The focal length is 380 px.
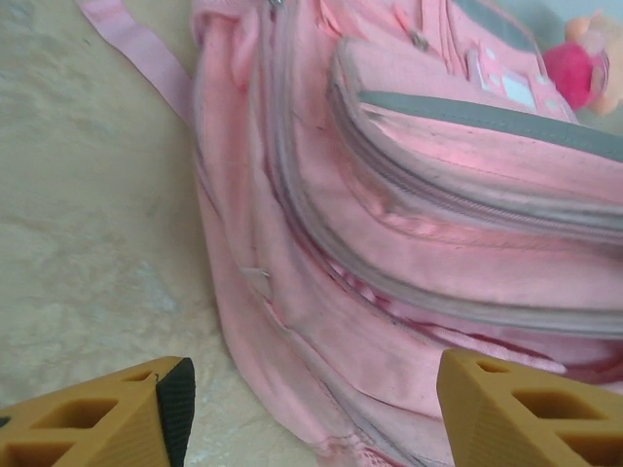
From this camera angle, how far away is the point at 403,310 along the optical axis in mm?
163

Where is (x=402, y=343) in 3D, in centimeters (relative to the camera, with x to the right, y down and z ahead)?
(4.0, 4.8, 16.1)

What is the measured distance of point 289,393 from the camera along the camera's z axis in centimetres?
19.2

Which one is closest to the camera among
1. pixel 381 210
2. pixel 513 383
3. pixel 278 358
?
pixel 513 383

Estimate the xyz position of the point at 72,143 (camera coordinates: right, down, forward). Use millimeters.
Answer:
(-127, -47, 203)

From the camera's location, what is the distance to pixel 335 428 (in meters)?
0.181

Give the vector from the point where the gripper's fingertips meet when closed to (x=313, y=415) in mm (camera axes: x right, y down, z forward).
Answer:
(2, 58, 95)

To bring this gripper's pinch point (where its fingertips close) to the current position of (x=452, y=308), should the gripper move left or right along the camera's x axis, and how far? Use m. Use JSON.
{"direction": "right", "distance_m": 0.056}

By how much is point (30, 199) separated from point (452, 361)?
0.203m

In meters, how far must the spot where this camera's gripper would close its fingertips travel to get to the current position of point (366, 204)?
0.087

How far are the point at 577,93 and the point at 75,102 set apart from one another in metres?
0.550

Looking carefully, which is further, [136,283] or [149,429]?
[136,283]

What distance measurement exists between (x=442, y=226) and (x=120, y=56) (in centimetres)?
21.3

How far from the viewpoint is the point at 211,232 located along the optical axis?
0.208 m

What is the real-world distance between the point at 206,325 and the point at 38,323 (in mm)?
79

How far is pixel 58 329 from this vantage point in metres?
0.178

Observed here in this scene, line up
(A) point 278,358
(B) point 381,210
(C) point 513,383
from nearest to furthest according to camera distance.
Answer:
1. (C) point 513,383
2. (B) point 381,210
3. (A) point 278,358

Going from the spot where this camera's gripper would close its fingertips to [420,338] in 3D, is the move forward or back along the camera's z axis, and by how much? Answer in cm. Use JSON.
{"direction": "forward", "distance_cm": 6.6}

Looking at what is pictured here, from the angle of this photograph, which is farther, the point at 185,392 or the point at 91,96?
the point at 91,96

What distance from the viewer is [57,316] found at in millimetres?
179

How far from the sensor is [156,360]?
0.289 feet

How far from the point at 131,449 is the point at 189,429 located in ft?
0.098

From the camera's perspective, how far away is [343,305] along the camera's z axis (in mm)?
166

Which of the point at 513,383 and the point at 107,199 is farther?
the point at 107,199

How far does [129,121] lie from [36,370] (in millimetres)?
139

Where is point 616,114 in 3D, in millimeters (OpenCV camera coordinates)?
(534, -202, 649)

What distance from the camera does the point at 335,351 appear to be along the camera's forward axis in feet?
0.543
